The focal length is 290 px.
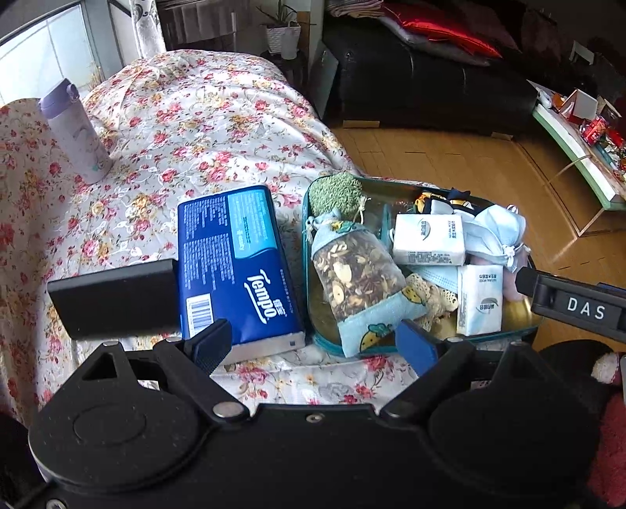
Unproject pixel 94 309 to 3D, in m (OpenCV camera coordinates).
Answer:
(-0.213, 0.052, 0.219)

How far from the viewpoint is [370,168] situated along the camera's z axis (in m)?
0.968

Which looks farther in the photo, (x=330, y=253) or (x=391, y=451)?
(x=330, y=253)

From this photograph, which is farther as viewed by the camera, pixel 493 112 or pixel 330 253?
pixel 493 112

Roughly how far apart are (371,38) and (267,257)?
3.401 feet

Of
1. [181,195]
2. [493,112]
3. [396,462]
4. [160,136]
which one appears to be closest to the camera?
[396,462]

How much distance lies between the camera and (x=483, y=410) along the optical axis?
0.169 ft

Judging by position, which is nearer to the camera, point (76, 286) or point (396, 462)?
point (396, 462)

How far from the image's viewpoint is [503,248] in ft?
0.823

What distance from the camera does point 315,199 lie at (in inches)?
11.60

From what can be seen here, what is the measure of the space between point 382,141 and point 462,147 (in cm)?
37.4

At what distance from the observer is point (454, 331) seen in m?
0.275

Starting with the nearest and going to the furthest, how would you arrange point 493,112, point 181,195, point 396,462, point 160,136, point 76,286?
point 396,462 → point 76,286 → point 181,195 → point 160,136 → point 493,112

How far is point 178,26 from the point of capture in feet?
2.000

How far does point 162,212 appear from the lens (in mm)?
333

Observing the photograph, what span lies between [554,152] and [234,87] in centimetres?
172.4

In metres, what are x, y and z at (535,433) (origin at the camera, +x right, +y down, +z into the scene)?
(0.047, 0.038, 0.040)

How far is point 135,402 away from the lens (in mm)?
53

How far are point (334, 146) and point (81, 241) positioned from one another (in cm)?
41.3

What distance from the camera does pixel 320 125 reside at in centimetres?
44.9

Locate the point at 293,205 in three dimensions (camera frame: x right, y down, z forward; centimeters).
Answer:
(-2.6, -5.9, 34.4)

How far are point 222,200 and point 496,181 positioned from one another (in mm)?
1122

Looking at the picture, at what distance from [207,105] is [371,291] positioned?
459 mm
